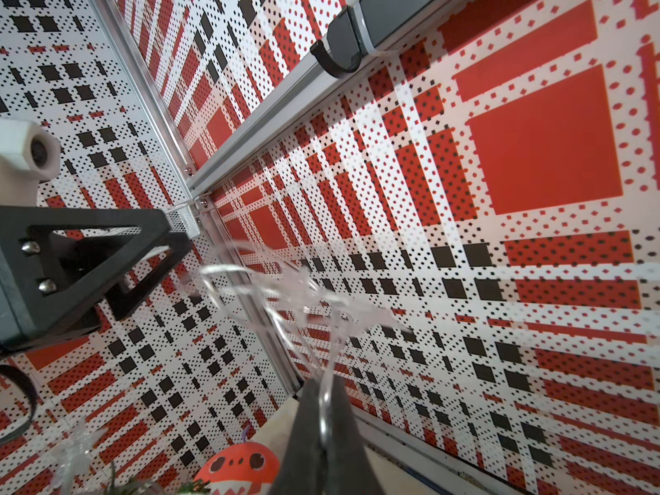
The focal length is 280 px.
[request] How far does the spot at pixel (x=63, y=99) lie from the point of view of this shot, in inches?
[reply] Around 17.1 inches.
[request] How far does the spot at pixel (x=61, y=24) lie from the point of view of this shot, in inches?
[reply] Around 17.2 inches.
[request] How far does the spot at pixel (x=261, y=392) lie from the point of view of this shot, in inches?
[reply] Around 24.7 inches.
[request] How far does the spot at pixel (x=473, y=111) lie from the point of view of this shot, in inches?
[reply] Around 7.7 inches.
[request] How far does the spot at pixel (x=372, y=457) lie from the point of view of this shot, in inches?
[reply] Around 16.3 inches.
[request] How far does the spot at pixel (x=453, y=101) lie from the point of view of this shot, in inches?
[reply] Around 7.8 inches.
